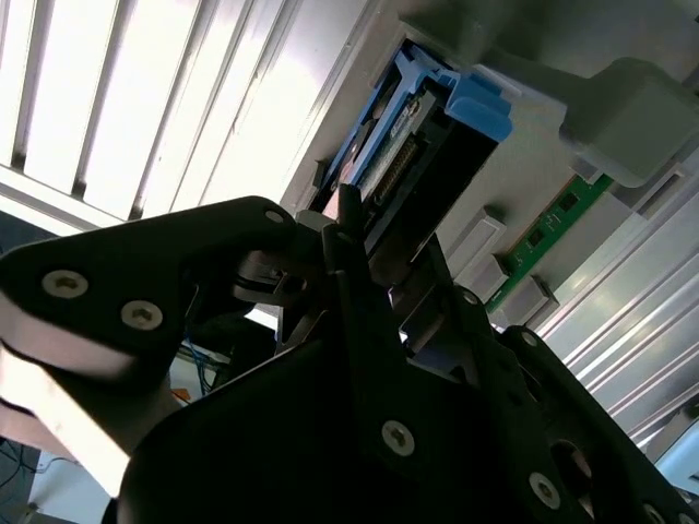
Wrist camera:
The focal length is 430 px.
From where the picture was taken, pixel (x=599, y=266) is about 31.4 centimeters away.
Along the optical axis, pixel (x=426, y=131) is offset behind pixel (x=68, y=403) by 5.5 centimeters.
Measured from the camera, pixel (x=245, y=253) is 10.3 centimeters away.
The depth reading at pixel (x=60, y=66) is 25.3 centimeters.
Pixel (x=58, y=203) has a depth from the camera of 30.0 centimeters.
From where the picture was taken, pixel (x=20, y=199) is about 29.9 centimeters away.
